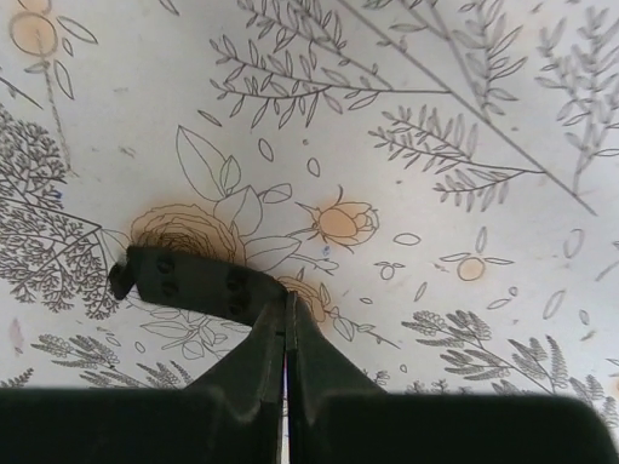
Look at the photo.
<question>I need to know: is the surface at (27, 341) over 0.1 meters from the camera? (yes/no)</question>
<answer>yes</answer>
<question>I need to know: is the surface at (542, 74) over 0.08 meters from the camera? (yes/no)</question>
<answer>yes</answer>
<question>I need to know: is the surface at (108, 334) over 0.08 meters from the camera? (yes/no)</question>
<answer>yes</answer>
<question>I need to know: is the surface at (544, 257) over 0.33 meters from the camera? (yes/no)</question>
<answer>no</answer>
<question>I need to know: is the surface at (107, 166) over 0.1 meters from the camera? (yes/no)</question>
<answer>yes</answer>
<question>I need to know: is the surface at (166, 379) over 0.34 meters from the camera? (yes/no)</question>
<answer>no</answer>
